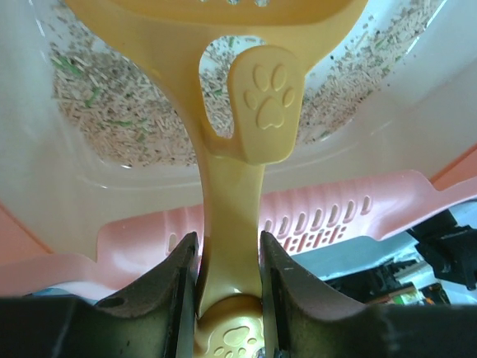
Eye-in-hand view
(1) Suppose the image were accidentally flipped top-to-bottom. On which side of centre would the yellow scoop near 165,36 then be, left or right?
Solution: left
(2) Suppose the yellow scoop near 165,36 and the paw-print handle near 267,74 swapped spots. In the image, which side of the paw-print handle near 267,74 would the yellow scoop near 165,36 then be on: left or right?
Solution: right
